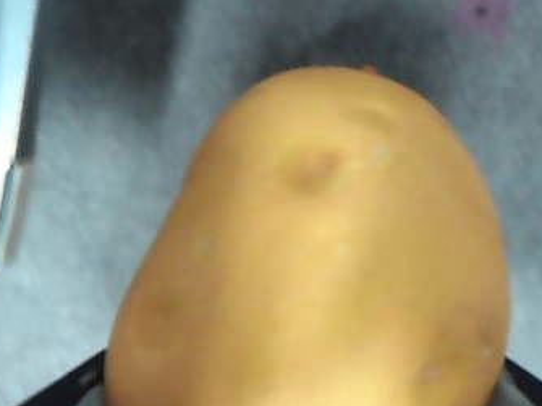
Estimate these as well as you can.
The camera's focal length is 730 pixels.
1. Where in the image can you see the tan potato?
(311, 329)
